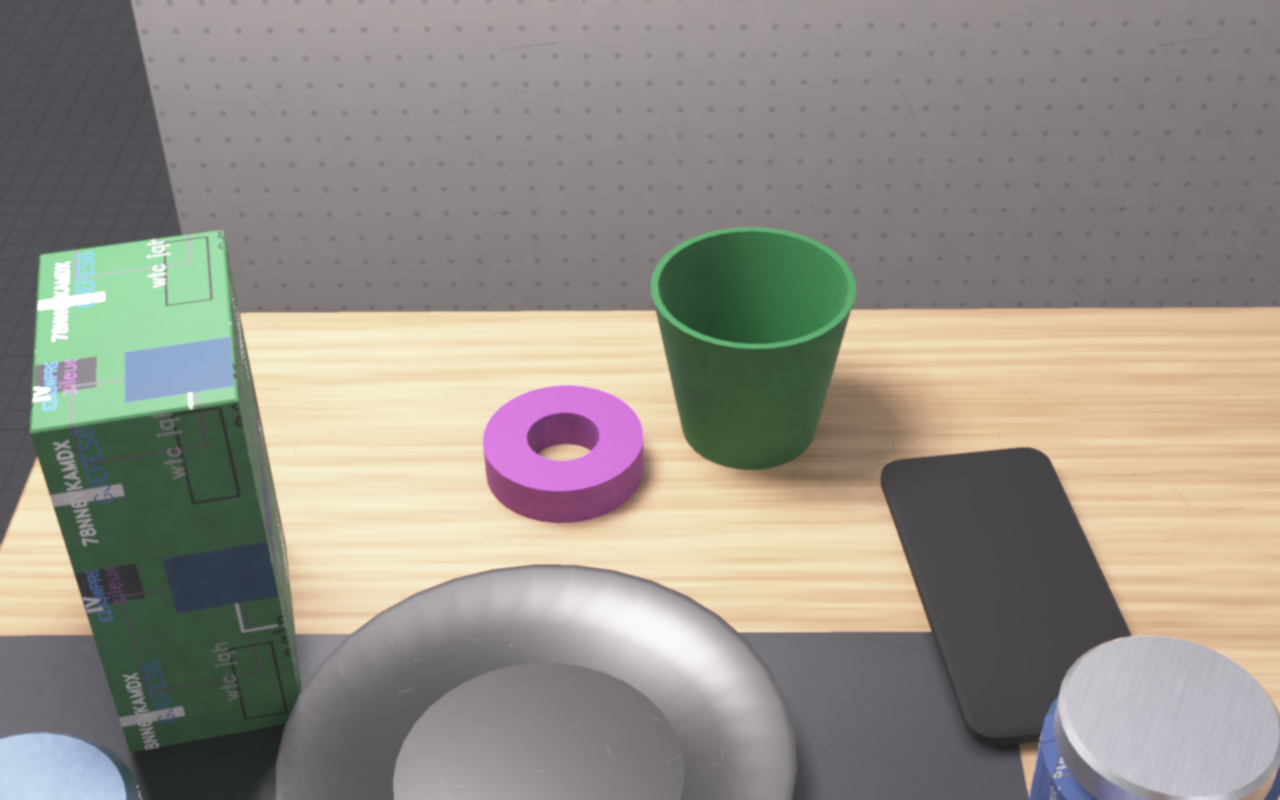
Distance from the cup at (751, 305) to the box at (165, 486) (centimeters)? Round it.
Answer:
About 31 cm.
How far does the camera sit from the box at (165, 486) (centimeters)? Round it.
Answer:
Depth: 59 cm.
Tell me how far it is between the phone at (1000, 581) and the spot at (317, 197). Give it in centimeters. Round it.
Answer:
Close to 52 cm.
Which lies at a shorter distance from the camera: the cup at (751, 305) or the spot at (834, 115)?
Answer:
The cup at (751, 305) is closer.
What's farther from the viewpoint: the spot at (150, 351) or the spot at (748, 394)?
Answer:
That's the spot at (748, 394).
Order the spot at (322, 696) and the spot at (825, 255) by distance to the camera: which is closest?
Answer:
It looks like the spot at (322, 696) is nearer.
